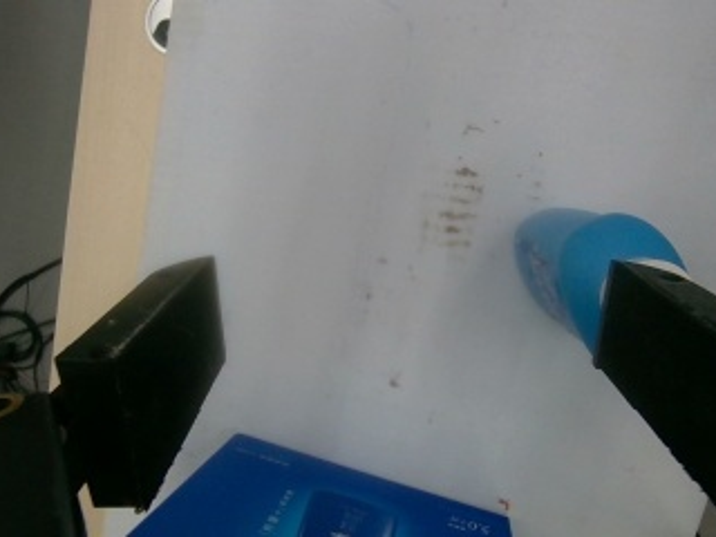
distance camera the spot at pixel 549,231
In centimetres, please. 27.5 centimetres
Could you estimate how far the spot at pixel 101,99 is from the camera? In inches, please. 17.2 inches
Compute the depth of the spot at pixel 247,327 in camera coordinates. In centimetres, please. 42.1 centimetres
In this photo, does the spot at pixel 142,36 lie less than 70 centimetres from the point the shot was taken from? Yes
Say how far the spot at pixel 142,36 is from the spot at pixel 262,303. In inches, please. 10.1 inches
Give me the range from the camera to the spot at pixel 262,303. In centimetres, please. 41.6 centimetres
